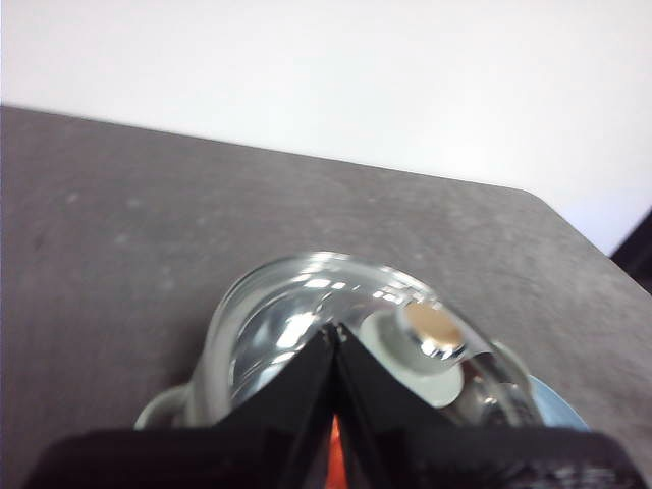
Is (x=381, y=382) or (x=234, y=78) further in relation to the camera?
(x=234, y=78)

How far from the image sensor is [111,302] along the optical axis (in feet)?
1.428

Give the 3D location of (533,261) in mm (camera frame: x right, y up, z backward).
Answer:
(360, -29, -838)

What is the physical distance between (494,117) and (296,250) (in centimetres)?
53.7

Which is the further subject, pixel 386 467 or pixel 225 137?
pixel 225 137

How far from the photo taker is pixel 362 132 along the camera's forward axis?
2.786 ft

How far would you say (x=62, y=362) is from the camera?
0.370 metres

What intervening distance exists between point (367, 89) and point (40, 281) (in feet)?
1.887

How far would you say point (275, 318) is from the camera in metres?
0.343

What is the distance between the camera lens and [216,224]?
1.931 feet

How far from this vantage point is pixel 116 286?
1.480 ft

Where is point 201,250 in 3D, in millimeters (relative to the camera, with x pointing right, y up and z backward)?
(-154, -6, -539)

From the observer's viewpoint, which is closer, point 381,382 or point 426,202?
point 381,382

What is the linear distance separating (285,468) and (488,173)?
1014mm

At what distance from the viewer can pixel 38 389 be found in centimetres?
34.6

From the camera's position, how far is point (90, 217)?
1.695 feet

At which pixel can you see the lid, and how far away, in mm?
(295,326), 353 mm

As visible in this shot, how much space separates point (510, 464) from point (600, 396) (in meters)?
0.655
